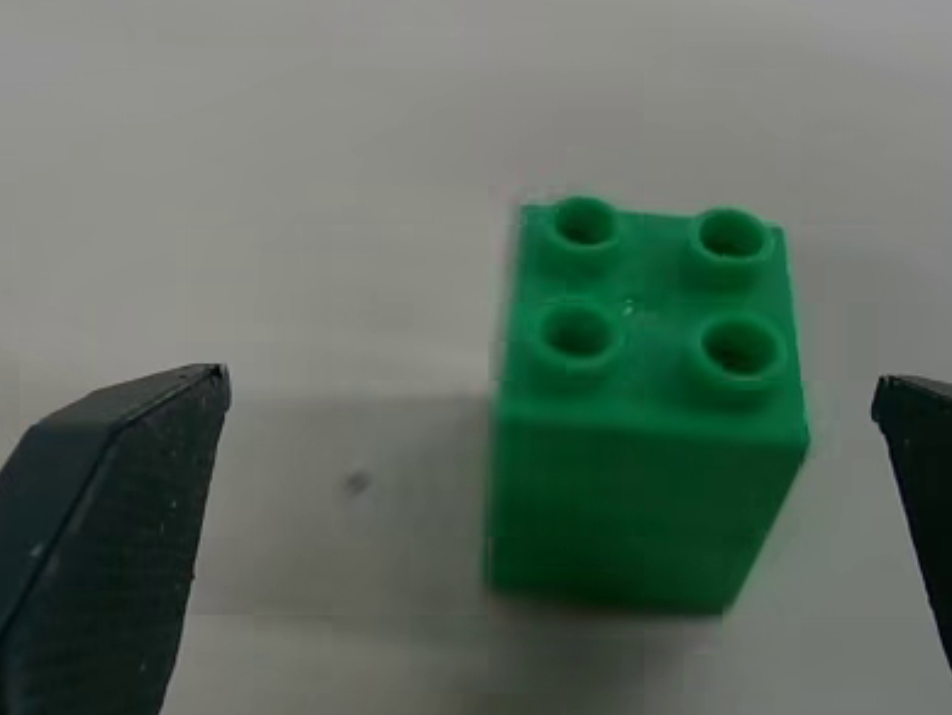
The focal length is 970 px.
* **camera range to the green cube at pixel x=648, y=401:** 10 cm
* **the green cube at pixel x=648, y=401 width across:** 3 cm
